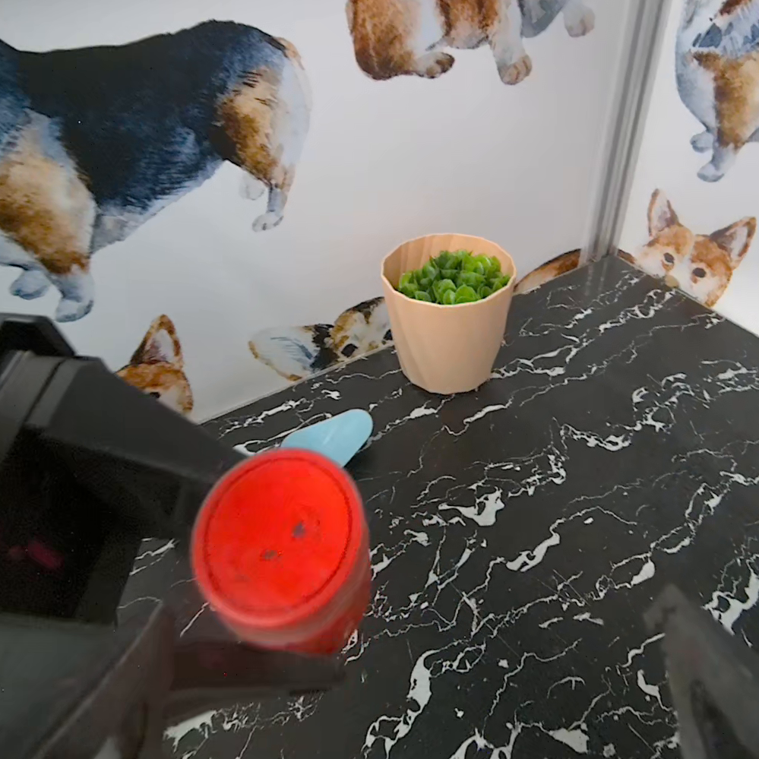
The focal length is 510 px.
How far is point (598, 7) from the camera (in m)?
0.588
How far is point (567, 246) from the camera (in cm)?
75.6
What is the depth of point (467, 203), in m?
0.627
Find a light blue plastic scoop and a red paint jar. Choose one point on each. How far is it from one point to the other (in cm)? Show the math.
Light blue plastic scoop: at (337, 437), depth ~ 48.0 cm
Red paint jar: at (282, 538), depth ~ 9.4 cm
Offset across the image ~ 7.5 cm
Depth offset = 48.0 - 9.4 = 38.6 cm
Distance = sqrt(offset across the image**2 + depth offset**2) = sqrt(7.5**2 + 38.6**2) = 39.3 cm
